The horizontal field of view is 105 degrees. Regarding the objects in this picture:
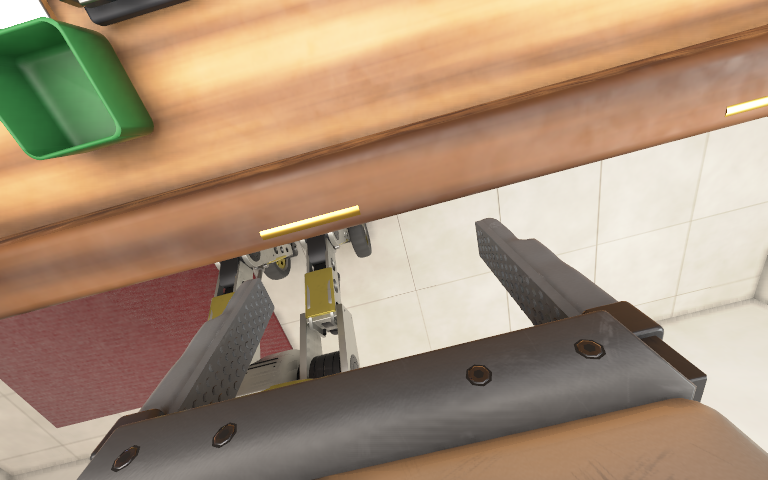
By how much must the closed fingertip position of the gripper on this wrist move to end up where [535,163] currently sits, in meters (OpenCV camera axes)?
(0.122, -0.071, 0.072)

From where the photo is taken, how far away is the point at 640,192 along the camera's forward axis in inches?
52.37

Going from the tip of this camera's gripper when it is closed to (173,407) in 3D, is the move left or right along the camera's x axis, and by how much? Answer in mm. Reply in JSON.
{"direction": "left", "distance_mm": 54}

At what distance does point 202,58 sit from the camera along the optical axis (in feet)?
0.816

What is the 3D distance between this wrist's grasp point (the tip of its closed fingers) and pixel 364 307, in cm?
137.7

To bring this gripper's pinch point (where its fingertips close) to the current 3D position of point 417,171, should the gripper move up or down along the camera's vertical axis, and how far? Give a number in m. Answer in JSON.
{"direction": "up", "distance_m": 0.064}

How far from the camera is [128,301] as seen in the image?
4.464 feet

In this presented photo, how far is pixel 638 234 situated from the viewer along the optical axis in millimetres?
1420

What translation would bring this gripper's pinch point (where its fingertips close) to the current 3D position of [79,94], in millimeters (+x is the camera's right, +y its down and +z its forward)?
(-252, -137, 99)

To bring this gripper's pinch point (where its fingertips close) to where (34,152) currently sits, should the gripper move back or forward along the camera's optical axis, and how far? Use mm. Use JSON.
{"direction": "forward", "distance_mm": 81}

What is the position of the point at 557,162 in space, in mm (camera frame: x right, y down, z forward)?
(132, -59, 224)

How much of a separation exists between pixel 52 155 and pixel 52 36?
8.7 centimetres

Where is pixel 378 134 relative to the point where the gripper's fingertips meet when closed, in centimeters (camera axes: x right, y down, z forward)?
(0.2, -10.5, 10.5)

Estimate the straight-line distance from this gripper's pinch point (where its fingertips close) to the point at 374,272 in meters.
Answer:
1.263

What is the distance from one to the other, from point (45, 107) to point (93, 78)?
0.278 ft

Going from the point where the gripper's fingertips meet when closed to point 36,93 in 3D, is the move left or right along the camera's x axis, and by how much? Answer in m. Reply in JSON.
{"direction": "left", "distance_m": 0.282}

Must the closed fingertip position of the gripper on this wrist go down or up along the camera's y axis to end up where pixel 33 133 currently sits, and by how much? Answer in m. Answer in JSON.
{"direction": "up", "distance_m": 0.099}

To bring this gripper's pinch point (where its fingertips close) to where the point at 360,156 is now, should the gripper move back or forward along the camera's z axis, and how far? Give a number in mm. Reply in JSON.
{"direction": "forward", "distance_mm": 62}

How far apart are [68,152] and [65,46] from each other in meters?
0.086

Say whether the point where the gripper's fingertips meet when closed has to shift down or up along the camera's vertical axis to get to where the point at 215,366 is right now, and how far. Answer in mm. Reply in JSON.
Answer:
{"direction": "down", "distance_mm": 30}
